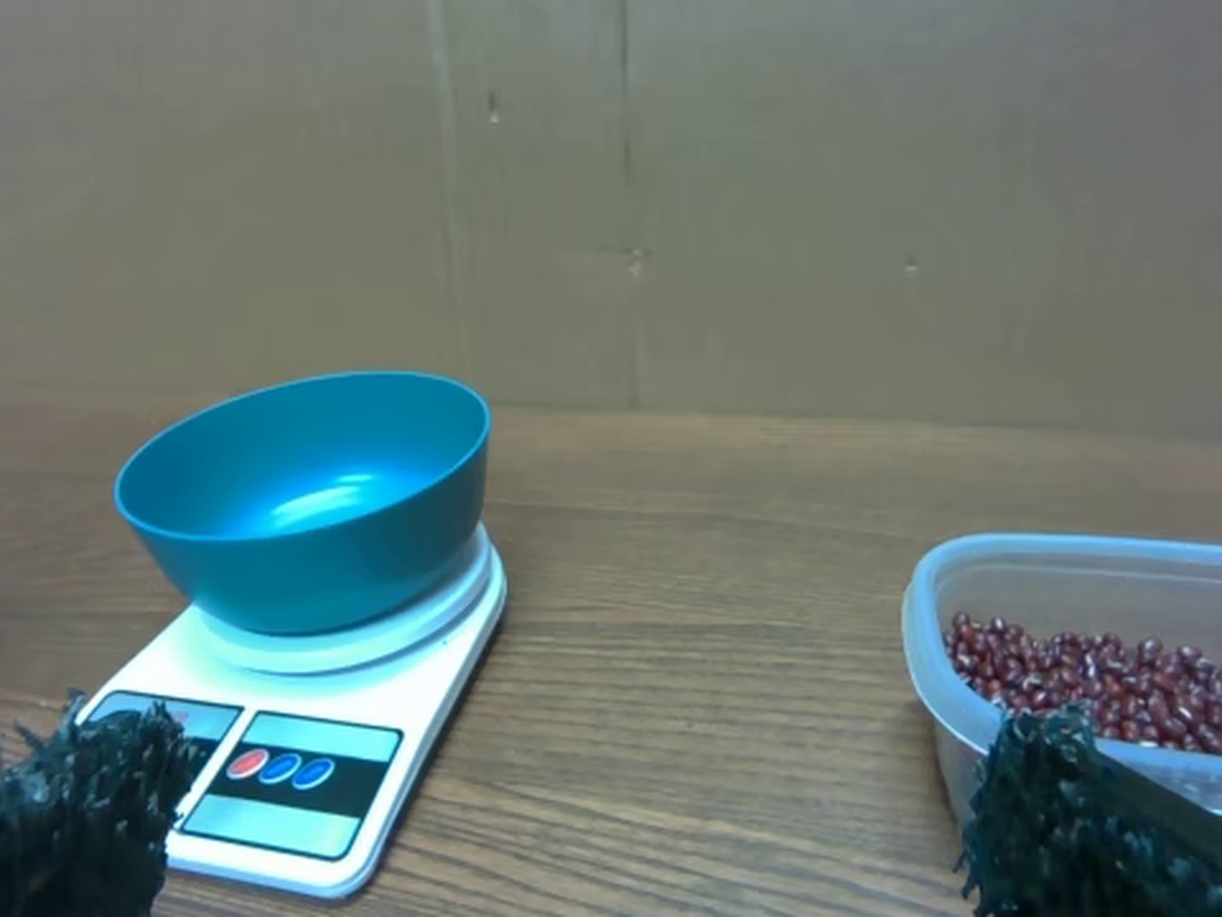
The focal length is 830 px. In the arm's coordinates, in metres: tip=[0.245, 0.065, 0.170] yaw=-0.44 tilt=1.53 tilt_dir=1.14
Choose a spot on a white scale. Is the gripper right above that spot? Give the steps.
White scale: pixel (322, 709)
Where the gripper would land: below the image
Gap right in the image ≈ -0.123 m
Gap up in the image ≈ 0.184 m
Image right, in the arm's axes = (cos(yaw), sin(yaw)) = (cos(-0.44), sin(-0.44)) = (0.905, -0.426)
Image up, in the arm's axes = (-sin(yaw), cos(yaw)) = (0.426, 0.905)
Move = gap right · image right + gap up · image up = -0.123 · (0.905, -0.426) + 0.184 · (0.426, 0.905) = (-0.033, 0.219) m
New position = tip + move = (0.245, 0.065) + (-0.033, 0.219) = (0.212, 0.284) m
Length of the move = √((-0.033)² + 0.219²) = 0.221 m
Lined up (within 0.02 m)? 0.221 ≥ 0.02, so no
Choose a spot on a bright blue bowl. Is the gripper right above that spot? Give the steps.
Bright blue bowl: pixel (299, 497)
Where the gripper would land: below the image
Gap right in the image ≈ -0.171 m
Gap up in the image ≈ 0.321 m
Image right, in the arm's axes = (cos(yaw), sin(yaw)) = (cos(-0.44), sin(-0.44)) = (0.905, -0.426)
Image up, in the arm's axes = (-sin(yaw), cos(yaw)) = (0.426, 0.905)
Move = gap right · image right + gap up · image up = -0.171 · (0.905, -0.426) + 0.321 · (0.426, 0.905) = (-0.018, 0.363) m
New position = tip + move = (0.245, 0.065) + (-0.018, 0.363) = (0.227, 0.428) m
Length of the move = √((-0.018)² + 0.363²) = 0.363 m
Lined up (within 0.02 m)? 0.363 ≥ 0.02, so no
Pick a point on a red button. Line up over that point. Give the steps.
Red button: pixel (253, 760)
Where the gripper would land: below the image
Gap right in the image ≈ -0.143 m
Gap up in the image ≈ 0.160 m
Image right, in the arm's axes = (cos(yaw), sin(yaw)) = (cos(-0.44), sin(-0.44)) = (0.905, -0.426)
Image up, in the arm's axes = (-sin(yaw), cos(yaw)) = (0.426, 0.905)
Move = gap right · image right + gap up · image up = -0.143 · (0.905, -0.426) + 0.160 · (0.426, 0.905) = (-0.061, 0.206) m
New position = tip + move = (0.245, 0.065) + (-0.061, 0.206) = (0.184, 0.271) m
Length of the move = √((-0.061)² + 0.206²) = 0.215 m
Lined up already (within 0.02 m)? 0.215 ≥ 0.02, so no
